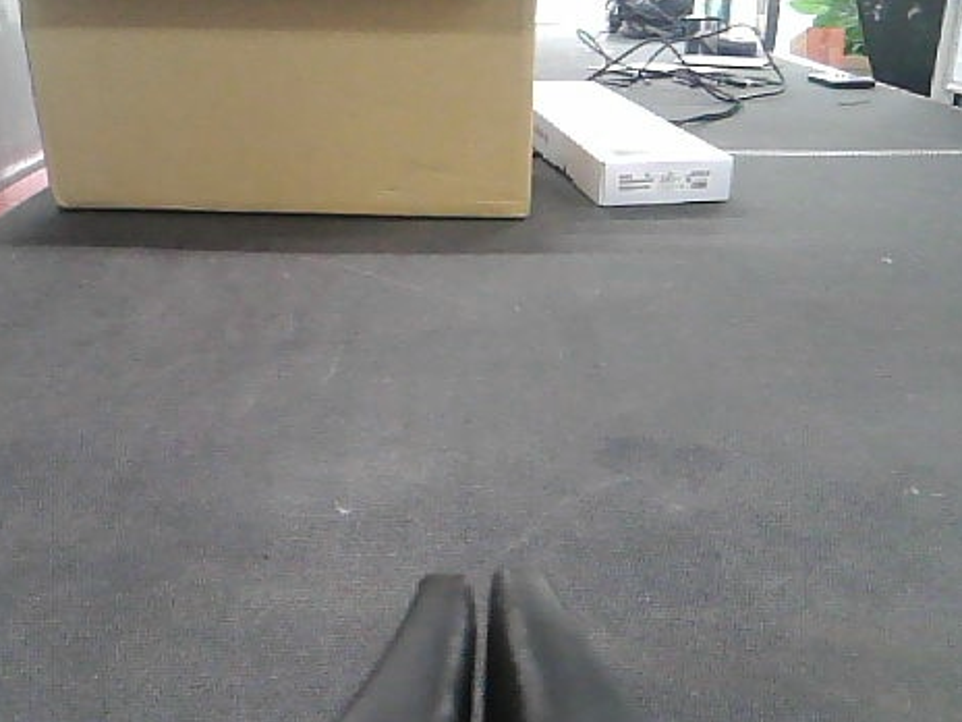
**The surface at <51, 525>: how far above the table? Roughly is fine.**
0 inches

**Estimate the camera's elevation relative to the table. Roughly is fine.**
10 inches

